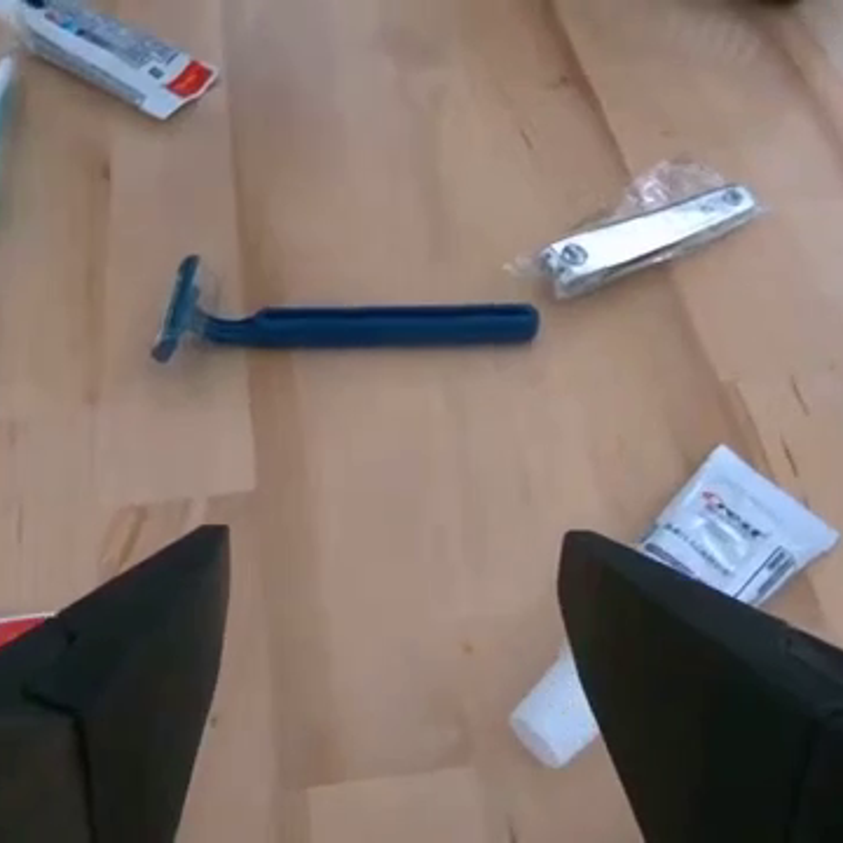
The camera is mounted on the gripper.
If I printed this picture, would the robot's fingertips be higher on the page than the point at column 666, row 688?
Yep
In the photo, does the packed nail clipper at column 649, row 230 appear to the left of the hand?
Nope
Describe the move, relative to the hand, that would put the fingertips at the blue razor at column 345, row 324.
0.8 cm to the left; 0.3 cm up; 13.2 cm forward
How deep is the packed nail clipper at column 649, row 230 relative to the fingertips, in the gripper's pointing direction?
14.9 cm
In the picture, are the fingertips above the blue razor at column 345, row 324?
Nope
